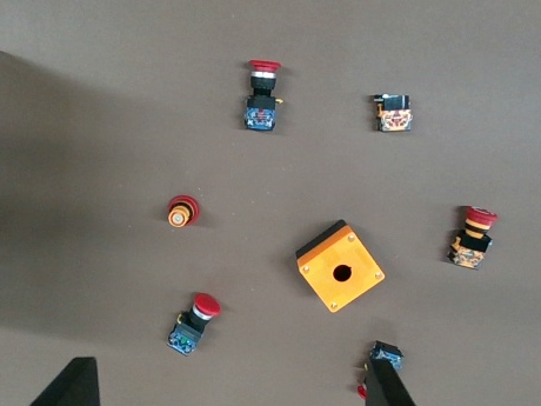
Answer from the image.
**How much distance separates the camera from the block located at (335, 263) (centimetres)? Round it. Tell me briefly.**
Along the camera's viewing axis, the block located at (335, 263) is 53 cm out.

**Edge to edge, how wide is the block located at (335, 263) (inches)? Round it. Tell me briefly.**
The physical width of the block located at (335, 263) comes out to 3 in.

